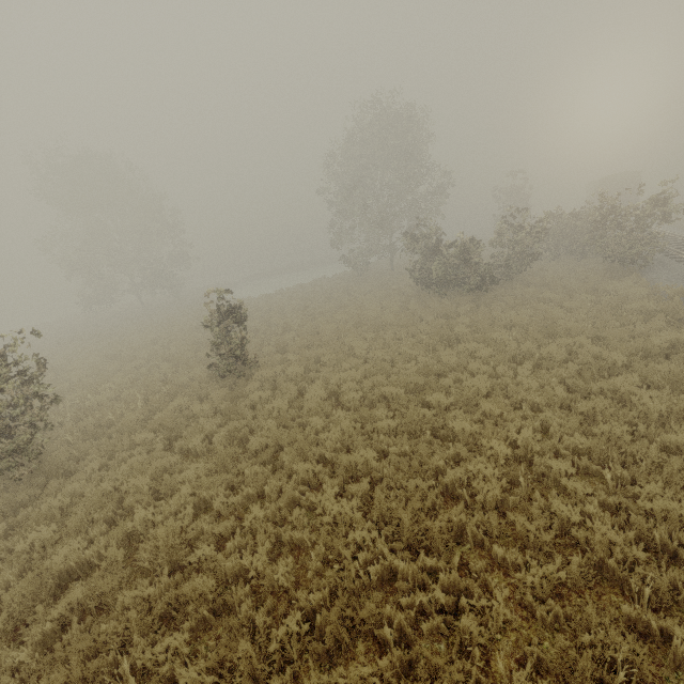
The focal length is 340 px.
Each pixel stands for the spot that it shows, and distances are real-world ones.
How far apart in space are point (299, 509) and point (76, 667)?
11.5ft

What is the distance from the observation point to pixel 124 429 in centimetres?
1000

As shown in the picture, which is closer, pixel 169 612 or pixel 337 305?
pixel 169 612

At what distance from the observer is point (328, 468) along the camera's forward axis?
7.34 m

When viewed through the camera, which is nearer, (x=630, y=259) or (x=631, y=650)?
(x=631, y=650)

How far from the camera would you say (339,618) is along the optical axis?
417cm

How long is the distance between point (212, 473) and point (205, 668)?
392 cm

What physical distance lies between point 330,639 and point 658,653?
11.6ft

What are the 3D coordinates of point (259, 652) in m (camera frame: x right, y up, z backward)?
(-0.99, -3.71, -4.08)

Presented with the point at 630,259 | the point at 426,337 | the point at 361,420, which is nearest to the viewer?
the point at 361,420

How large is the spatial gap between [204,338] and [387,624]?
1903 cm

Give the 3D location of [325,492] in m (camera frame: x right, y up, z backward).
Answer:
(-0.32, -2.87, -6.53)

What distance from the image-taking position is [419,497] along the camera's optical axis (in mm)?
5582

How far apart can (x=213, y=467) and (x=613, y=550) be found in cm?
717

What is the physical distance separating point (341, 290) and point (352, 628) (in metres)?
25.1

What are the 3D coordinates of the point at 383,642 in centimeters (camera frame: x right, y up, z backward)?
(49, -360, -410)

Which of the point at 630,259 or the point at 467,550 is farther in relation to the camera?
the point at 630,259

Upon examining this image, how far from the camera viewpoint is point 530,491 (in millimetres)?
5879

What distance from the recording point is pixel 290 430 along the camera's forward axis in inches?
353

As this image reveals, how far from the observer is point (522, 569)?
459cm

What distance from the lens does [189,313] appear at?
31062 millimetres

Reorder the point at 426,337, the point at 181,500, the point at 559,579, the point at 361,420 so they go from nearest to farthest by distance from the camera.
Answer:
the point at 559,579
the point at 181,500
the point at 361,420
the point at 426,337
